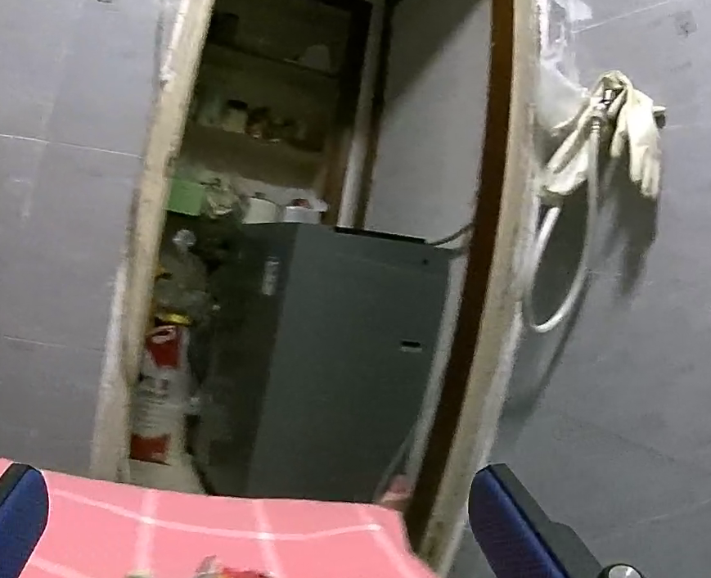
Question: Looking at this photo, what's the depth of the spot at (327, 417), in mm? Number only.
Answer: 1251

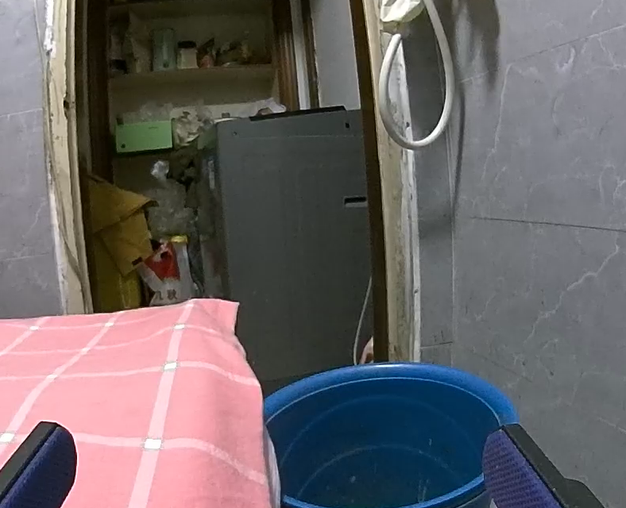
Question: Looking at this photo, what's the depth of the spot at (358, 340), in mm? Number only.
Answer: 1442

